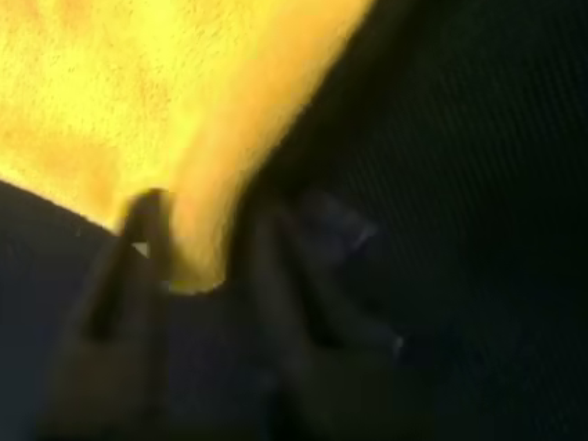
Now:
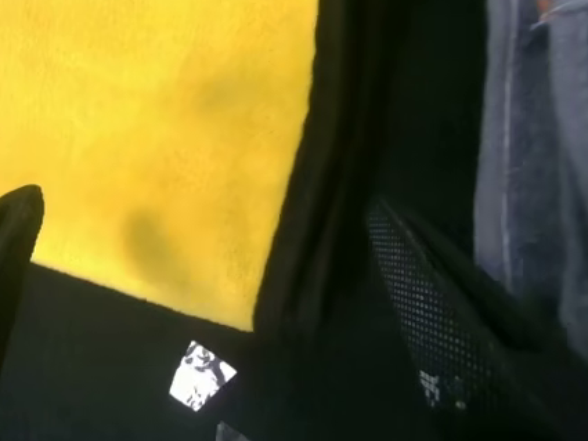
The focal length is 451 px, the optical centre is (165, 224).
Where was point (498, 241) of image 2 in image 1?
out of view
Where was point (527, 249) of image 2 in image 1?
out of view
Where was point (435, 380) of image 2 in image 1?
on the gripper
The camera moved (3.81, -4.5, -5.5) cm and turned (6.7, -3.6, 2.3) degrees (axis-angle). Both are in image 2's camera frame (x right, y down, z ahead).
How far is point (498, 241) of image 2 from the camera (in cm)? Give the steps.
Same point in image 1: out of view, so can't triangulate
Depth ≈ 11.9 cm
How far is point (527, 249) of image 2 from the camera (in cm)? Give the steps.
Same point in image 1: out of view, so can't triangulate
Depth ≈ 11.2 cm
